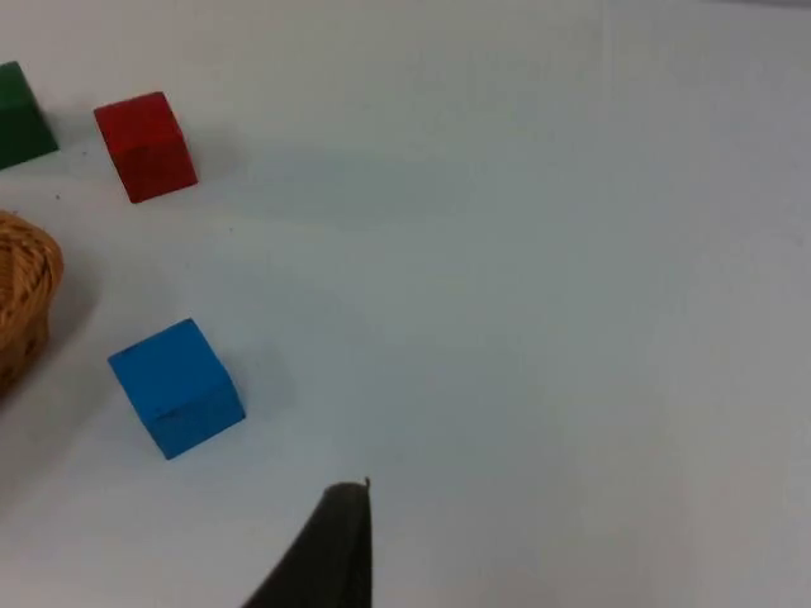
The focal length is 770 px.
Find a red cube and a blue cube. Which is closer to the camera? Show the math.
Red cube: pixel (140, 127), depth ~ 51.6 cm
Blue cube: pixel (179, 386), depth ~ 40.7 cm
Comparison: 40.7 < 51.6
Closer: blue cube
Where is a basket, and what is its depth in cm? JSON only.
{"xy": [29, 252], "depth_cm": 43.8}
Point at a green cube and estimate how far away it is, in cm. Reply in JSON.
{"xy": [27, 138], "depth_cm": 55.3}
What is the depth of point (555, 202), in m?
0.547
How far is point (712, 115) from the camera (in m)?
0.598
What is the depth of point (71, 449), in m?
0.440
